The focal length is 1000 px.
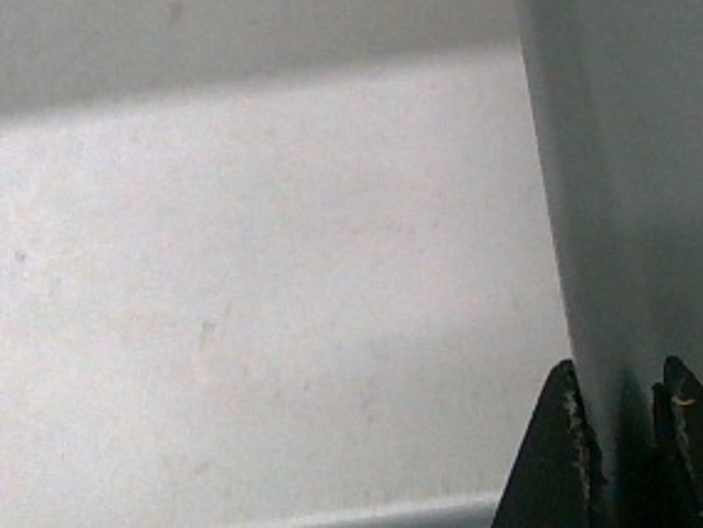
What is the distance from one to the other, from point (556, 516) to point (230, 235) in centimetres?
20.2

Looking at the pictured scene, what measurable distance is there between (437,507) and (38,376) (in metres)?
0.108

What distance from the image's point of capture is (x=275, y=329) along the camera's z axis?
0.249 m

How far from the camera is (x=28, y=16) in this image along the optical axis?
35.9 centimetres

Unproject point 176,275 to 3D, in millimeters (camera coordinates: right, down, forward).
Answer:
(-43, 2, 267)

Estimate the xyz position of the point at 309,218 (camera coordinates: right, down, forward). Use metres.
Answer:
(-0.010, -0.012, 0.268)

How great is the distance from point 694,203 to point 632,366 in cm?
2.3

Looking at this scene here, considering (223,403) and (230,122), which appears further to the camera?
(230,122)

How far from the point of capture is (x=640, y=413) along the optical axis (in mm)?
98

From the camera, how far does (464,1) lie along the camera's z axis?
30.9 centimetres

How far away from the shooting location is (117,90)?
0.321 metres

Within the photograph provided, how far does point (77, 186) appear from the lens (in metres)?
0.297

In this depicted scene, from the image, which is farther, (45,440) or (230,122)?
(230,122)

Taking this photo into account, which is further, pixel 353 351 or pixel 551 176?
pixel 353 351

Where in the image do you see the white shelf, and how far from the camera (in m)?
(117, 230), 0.282 m

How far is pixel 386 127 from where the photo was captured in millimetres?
283

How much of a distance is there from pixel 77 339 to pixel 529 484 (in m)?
0.198

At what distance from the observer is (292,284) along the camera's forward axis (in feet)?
0.839
